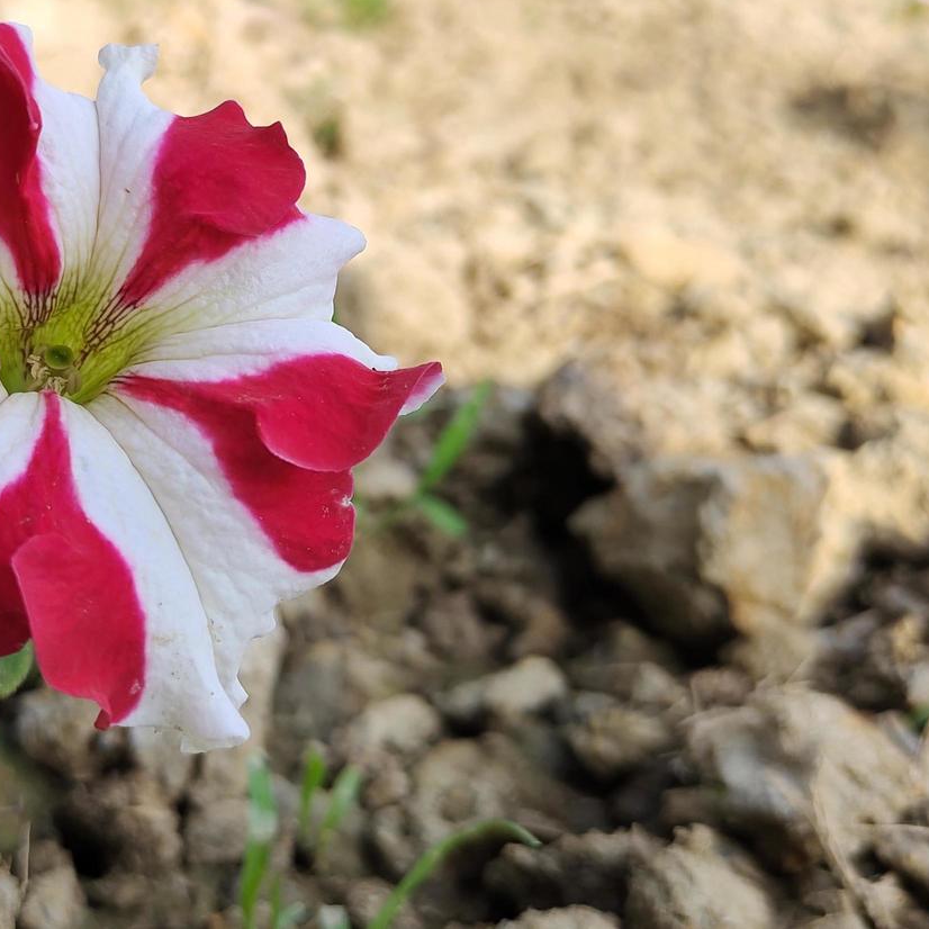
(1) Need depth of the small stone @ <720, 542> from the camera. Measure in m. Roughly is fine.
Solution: 0.26 m or so.
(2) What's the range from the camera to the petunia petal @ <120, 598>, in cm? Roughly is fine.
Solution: I'd estimate 17 cm.
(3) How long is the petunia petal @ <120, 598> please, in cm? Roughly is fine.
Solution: My estimate is 3 cm.
